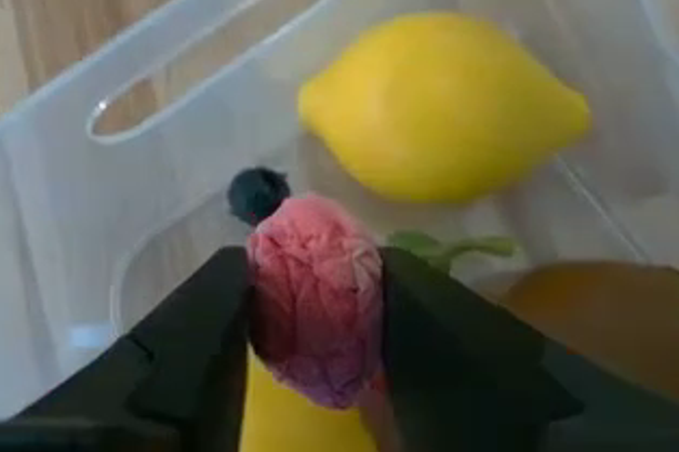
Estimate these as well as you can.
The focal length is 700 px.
Q1. How far should the jaws open to grab the lemon @ [435, 109]? Tell me briefly.
A1. A gripper closing on the lemon @ [435, 109] needs an opening of about 44 mm.

Q2. Tell me how far it is between the lemon @ [435, 109] and the brown fruit @ [608, 308]. Tell me briefly.
A2. From the lemon @ [435, 109] to the brown fruit @ [608, 308] it is 49 mm.

Q3. I want to know how far the lemon @ [435, 109] is from the camera. Tell me briefly.
A3. The lemon @ [435, 109] has a depth from the camera of 143 mm.

